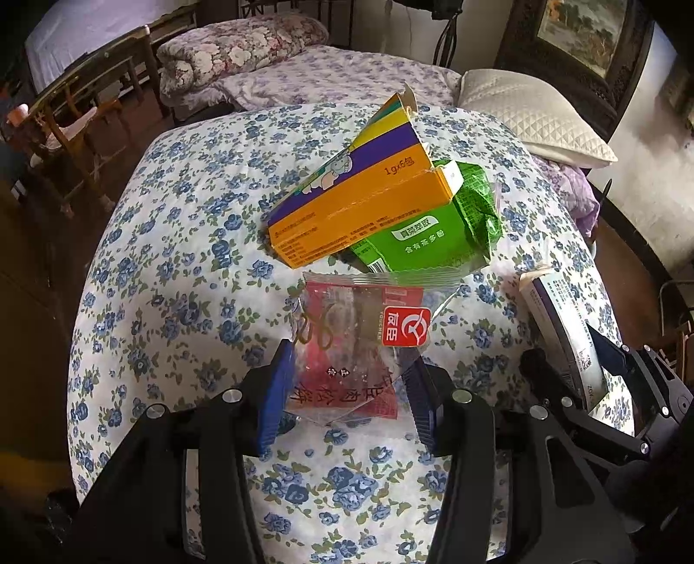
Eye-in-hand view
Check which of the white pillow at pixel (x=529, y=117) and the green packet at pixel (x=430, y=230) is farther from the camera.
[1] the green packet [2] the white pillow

[2] the white pillow

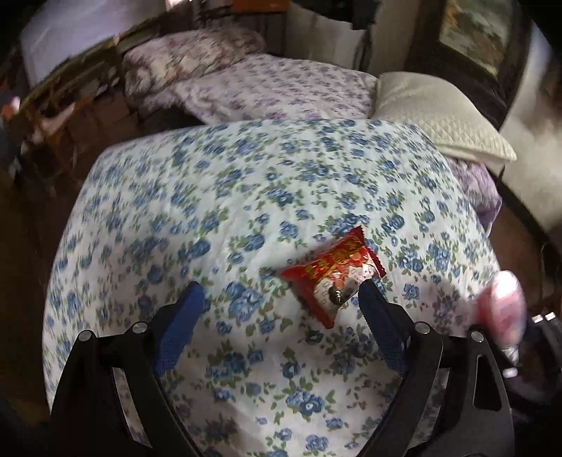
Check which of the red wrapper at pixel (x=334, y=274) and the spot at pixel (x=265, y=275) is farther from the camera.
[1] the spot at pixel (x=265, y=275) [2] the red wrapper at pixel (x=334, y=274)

[1] the spot at pixel (x=265, y=275)

